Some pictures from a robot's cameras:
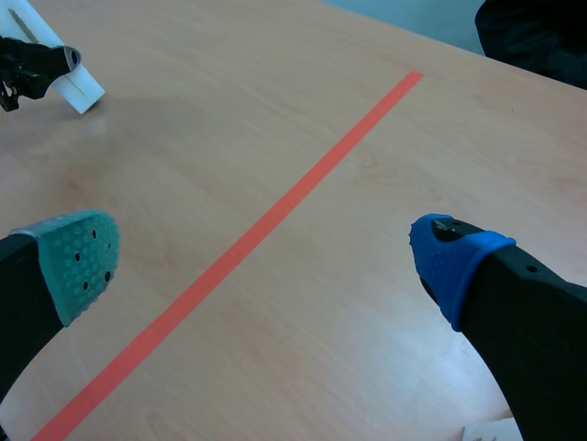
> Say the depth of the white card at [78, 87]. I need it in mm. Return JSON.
{"value_mm": 463}
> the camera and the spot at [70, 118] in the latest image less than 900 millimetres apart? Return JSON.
{"value": true}
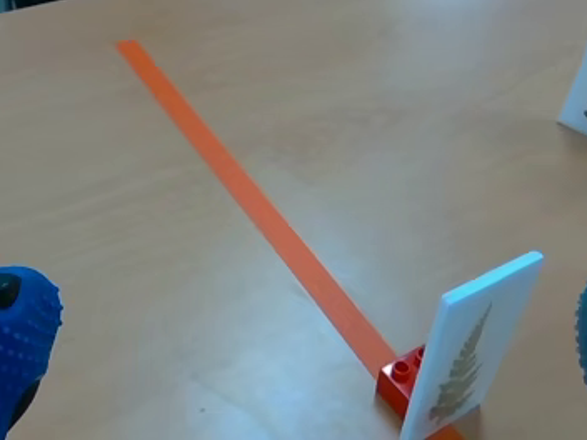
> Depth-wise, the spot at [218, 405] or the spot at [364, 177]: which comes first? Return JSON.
{"value": "spot at [218, 405]"}
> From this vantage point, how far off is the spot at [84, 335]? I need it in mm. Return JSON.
{"value_mm": 360}
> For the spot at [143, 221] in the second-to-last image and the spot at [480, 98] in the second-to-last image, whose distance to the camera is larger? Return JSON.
{"value": "spot at [480, 98] in the second-to-last image"}
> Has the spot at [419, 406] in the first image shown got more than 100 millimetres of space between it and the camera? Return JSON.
{"value": true}
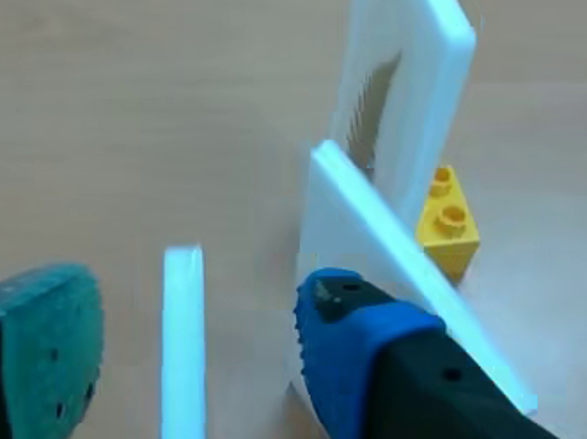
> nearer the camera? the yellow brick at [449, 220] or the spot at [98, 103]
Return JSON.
{"value": "yellow brick at [449, 220]"}
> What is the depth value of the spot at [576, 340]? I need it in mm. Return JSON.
{"value_mm": 231}
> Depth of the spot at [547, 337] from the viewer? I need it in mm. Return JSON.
{"value_mm": 232}
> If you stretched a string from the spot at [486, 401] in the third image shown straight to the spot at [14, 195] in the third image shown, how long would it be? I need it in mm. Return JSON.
{"value_mm": 228}
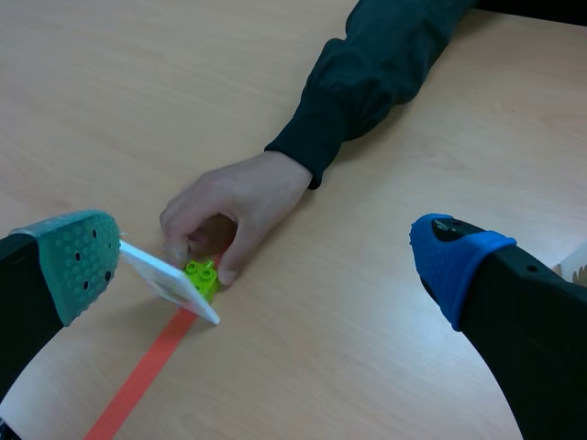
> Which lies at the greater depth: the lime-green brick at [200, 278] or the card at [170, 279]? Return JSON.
{"value": "lime-green brick"}
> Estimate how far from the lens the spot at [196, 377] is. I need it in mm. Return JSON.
{"value_mm": 296}
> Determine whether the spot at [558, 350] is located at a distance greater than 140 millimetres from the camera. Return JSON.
{"value": false}
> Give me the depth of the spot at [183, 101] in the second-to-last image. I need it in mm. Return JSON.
{"value_mm": 293}
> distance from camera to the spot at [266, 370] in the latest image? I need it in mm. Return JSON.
{"value_mm": 295}
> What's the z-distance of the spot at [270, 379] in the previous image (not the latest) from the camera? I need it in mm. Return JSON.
{"value_mm": 222}
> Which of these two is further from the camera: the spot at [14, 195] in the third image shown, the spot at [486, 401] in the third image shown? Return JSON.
{"value": "spot at [14, 195] in the third image shown"}
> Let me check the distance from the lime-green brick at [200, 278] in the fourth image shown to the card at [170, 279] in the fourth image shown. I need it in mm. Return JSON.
{"value_mm": 68}
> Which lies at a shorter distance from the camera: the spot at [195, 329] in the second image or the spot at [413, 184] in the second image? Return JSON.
{"value": "spot at [195, 329] in the second image"}
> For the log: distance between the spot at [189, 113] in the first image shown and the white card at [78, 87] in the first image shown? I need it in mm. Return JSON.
{"value_mm": 143}
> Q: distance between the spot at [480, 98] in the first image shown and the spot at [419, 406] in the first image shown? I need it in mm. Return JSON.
{"value_mm": 408}
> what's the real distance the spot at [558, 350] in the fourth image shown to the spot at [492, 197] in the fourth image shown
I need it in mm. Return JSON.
{"value_mm": 336}
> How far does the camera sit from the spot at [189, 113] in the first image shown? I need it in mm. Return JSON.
{"value_mm": 488}
